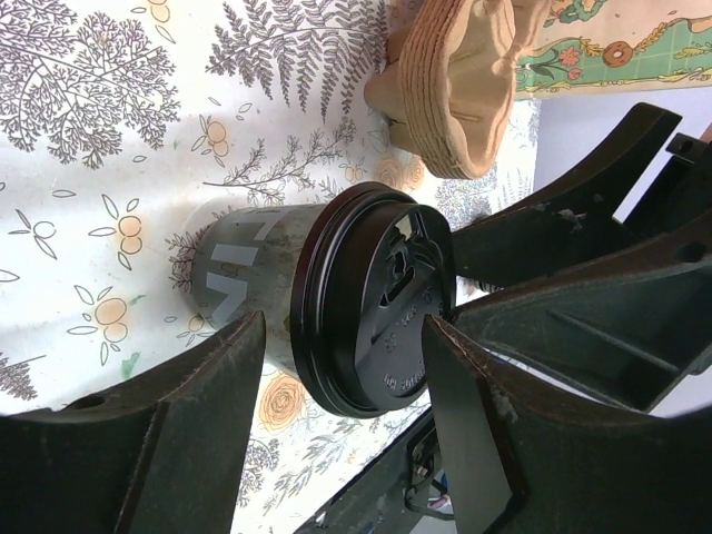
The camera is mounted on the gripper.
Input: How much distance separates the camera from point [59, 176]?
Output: Approx. 160 mm
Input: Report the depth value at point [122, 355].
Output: Approx. 190 mm
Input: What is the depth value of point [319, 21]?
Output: Approx. 249 mm
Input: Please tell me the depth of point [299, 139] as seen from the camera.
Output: Approx. 251 mm
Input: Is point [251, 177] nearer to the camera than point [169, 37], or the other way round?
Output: Point [169, 37]
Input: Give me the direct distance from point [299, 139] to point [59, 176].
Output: Approx. 128 mm
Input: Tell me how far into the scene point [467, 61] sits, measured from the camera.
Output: Approx. 302 mm
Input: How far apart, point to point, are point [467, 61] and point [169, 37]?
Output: Approx. 204 mm
